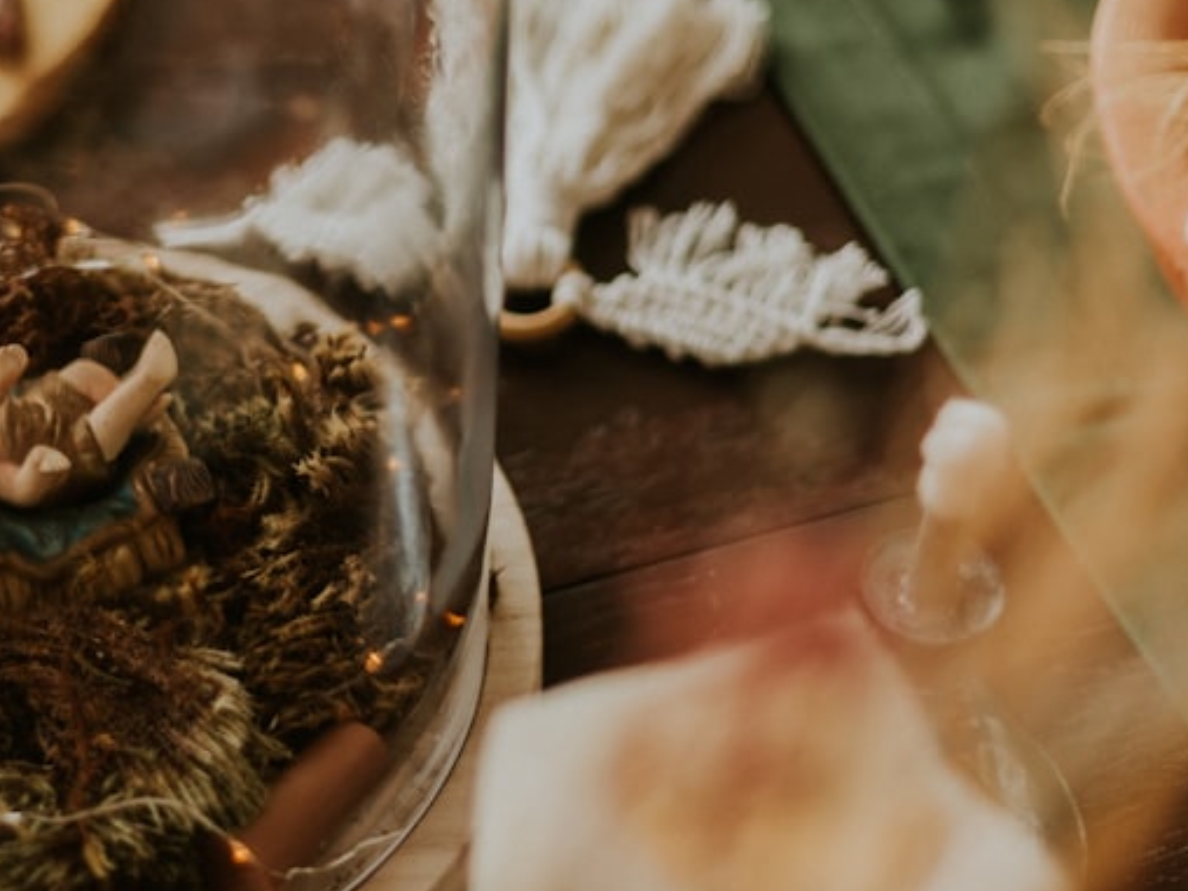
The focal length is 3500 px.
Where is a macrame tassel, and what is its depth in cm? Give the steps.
Pixel: (744, 293)
Edges: (567, 274), (922, 312)
Apparent size = √((922 - 567)² + (312 - 274)²) = 357 px
Actual size ≈ 10.2 cm
Depth = focal length × actual size / apparent size = 3500 × 10.2 / 357 = 100.0 cm
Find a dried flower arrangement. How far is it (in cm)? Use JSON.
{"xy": [68, 677], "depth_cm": 84.9}
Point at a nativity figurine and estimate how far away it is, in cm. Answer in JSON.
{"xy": [19, 485], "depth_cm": 86.4}
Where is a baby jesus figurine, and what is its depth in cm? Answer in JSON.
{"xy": [17, 426], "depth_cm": 87.4}
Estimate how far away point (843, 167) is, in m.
1.03
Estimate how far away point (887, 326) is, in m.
0.99
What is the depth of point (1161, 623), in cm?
92.3
